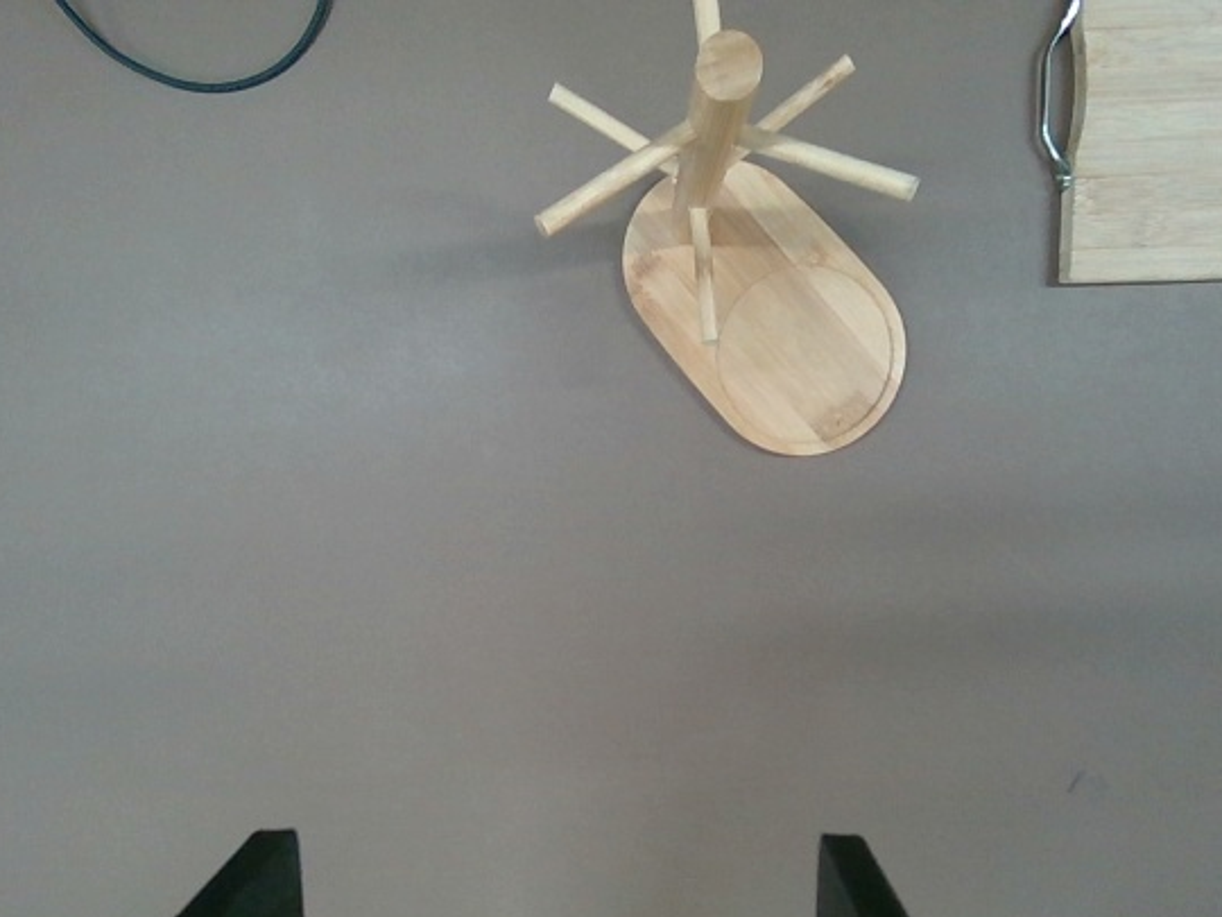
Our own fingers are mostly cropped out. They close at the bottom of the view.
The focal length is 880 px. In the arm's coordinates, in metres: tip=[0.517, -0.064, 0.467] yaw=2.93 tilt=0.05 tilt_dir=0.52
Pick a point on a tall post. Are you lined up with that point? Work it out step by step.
Tall post: pixel (729, 57)
Spot straight below the gripper: (624, 560)
Gap right in the picture ≈ 0.049 m
Gap up in the picture ≈ 0.217 m
Picture right, in the arm's axes = (cos(yaw), sin(yaw)) = (cos(2.93), sin(2.93)) = (-0.978, 0.210)
Picture up, in the arm's axes = (-sin(yaw), cos(yaw)) = (-0.210, -0.978)
Move = gap right × picture right + gap up × picture up = 0.049 × (-0.978, 0.210) + 0.217 × (-0.210, -0.978) = (-0.093, -0.202) m
Target = tip + move = (0.517, -0.064) + (-0.093, -0.202) = (0.424, -0.266) m
Length of the move = √((-0.093)² + (-0.202)²) = 0.222 m
Lined up (within 0.02 m)? 0.222 ≥ 0.02, so no
